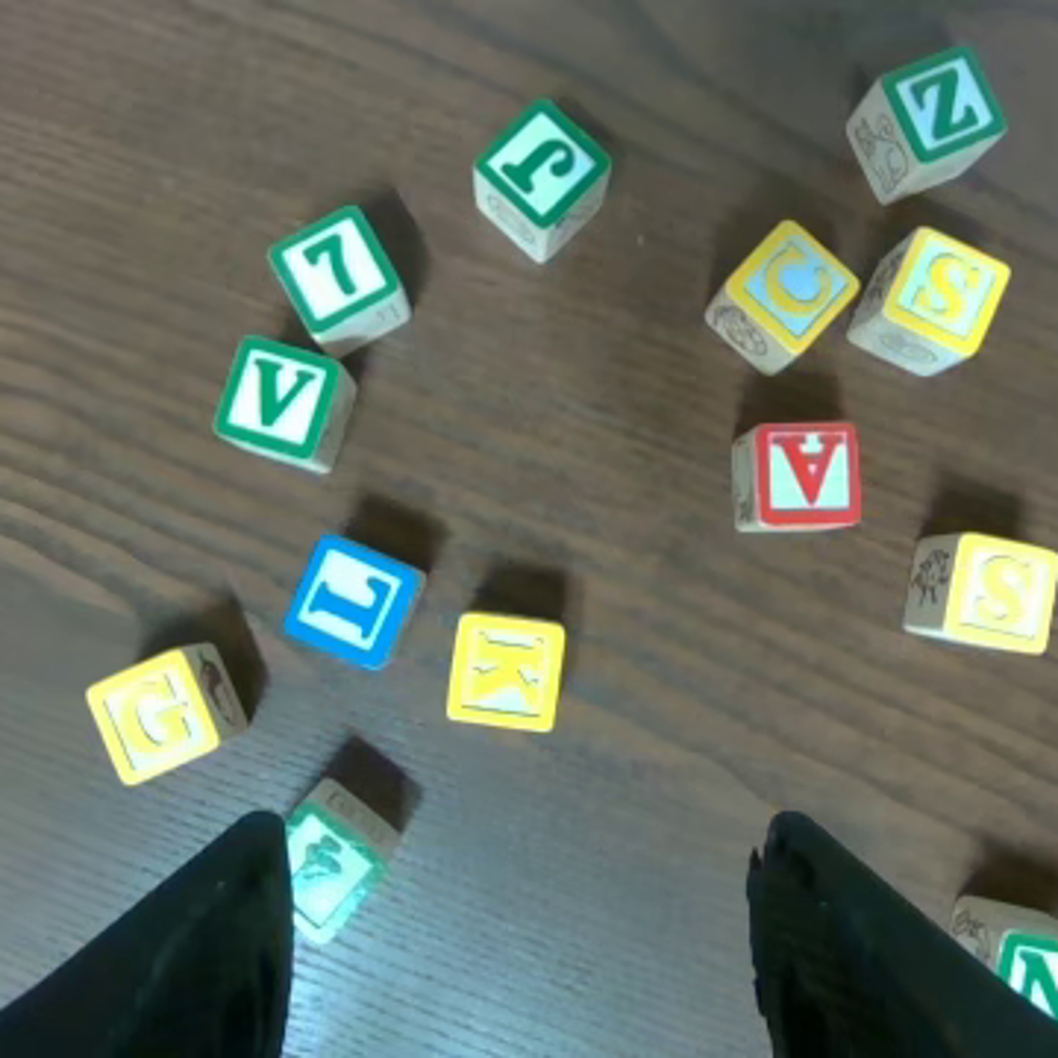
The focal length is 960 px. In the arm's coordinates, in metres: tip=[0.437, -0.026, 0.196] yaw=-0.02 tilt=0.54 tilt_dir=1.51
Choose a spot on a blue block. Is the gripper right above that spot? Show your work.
Blue block: at (354, 601)
Where the gripper would land: (493, 706)
Gap right in the image ≈ -0.039 m
Gap up in the image ≈ 0.028 m
Image right, in the arm's axes = (cos(yaw), sin(yaw)) = (cos(-0.02), sin(-0.02)) = (1.000, -0.020)
Image up, in the arm's axes = (-sin(yaw), cos(yaw)) = (0.020, 1.000)
Move = gap right * image right + gap up * image up = -0.039 * (1.000, -0.020) + 0.028 * (0.020, 1.000) = (-0.038, 0.029) m
New position = tip + move = (0.437, -0.026) + (-0.038, 0.029) = (0.399, 0.003) m
Length of the move = sqrt((-0.038)^2 + 0.029^2) = 0.048 m
Lined up (within 0.02 m)? 0.048 >= 0.02, so no
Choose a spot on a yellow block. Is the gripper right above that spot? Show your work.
Yellow block: at (512, 648)
Where the gripper would land: (493, 706)
Gap right in the image ≈ 0.006 m
Gap up in the image ≈ 0.016 m
Image right, in the arm's axes = (cos(yaw), sin(yaw)) = (cos(-0.02), sin(-0.02)) = (1.000, -0.020)
Image up, in the arm's axes = (-sin(yaw), cos(yaw)) = (0.020, 1.000)
Move = gap right * image right + gap up * image up = 0.006 * (1.000, -0.020) + 0.016 * (0.020, 1.000) = (0.006, 0.016) m
New position = tip + move = (0.437, -0.026) + (0.006, 0.016) = (0.443, -0.010) m
Length of the move = sqrt(0.006^2 + 0.016^2) = 0.017 m
Lined up (within 0.02 m)? 0.017 < 0.02, so yes
